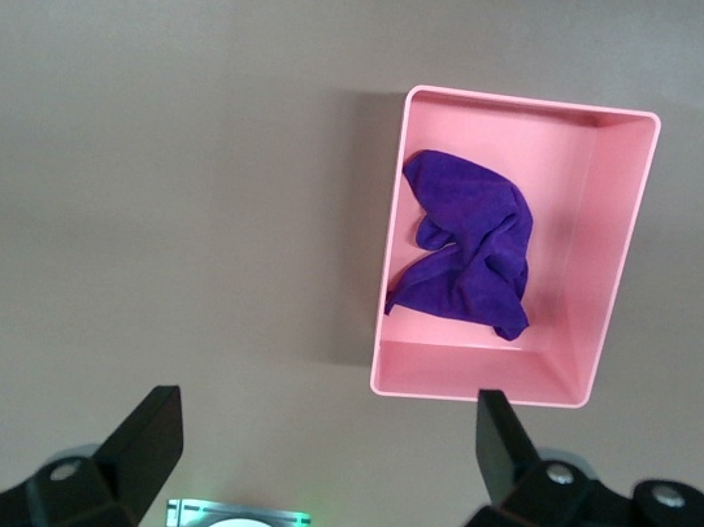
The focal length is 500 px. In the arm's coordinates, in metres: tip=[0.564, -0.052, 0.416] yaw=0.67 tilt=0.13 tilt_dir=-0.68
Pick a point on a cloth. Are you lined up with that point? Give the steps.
Cloth: pixel (476, 227)
Where the gripper would land: (343, 179)
Error right in the image ≈ 0.140 m
Error up in the image ≈ -0.045 m
Image right, in the arm's axes = (cos(yaw), sin(yaw)) = (cos(0.67), sin(0.67)) = (0.784, 0.621)
Image up, in the arm's axes = (-sin(yaw), cos(yaw)) = (-0.621, 0.784)
Move = error right × image right + error up × image up = 0.140 × (0.784, 0.621) + (-0.045) × (-0.621, 0.784) = (0.138, 0.052) m
Target = tip + move = (0.564, -0.052) + (0.138, 0.052) = (0.702, 0.000) m
Distance to move = √(0.138² + 0.052²) = 0.147 m
Lined up (within 0.02 m)? 0.147 ≥ 0.02, so no
